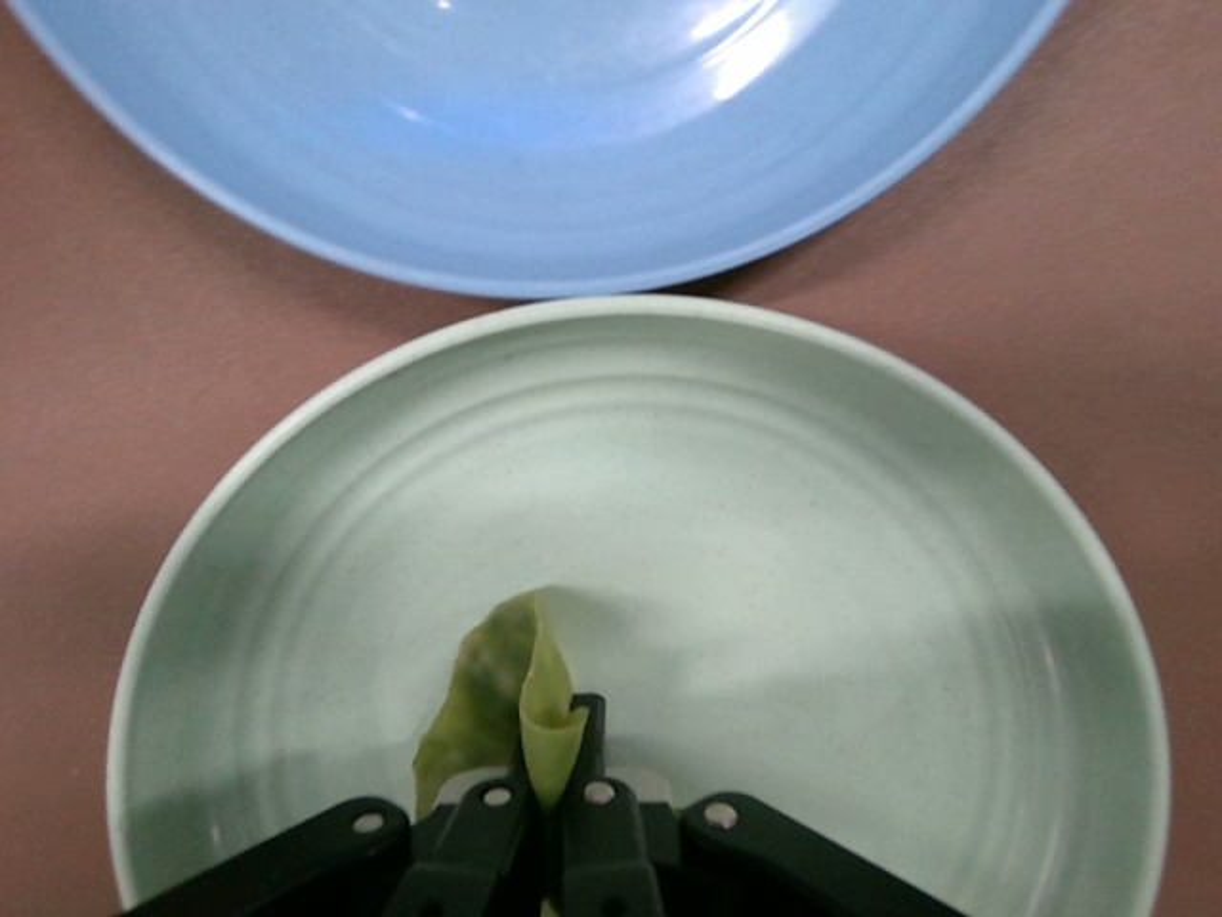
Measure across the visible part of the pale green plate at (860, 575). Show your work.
Real span ≈ 17.7 cm
Opposite edges: (148, 598), (1135, 611)
Span in the image = sqrt((1135 - 148)^2 + (611 - 598)^2) = 987 px
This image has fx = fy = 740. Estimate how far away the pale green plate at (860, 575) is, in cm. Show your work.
Distance from the camera = focal length * real span / span in the image = 740 * 17.7 / 987 = 13.3 cm
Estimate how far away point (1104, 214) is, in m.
0.14
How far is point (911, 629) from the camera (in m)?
0.15
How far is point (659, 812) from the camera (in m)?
0.12
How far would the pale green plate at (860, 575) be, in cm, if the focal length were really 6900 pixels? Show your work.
Distance from the camera = focal length * real span / span in the image = 6900 * 17.7 / 987 = 123.7 cm
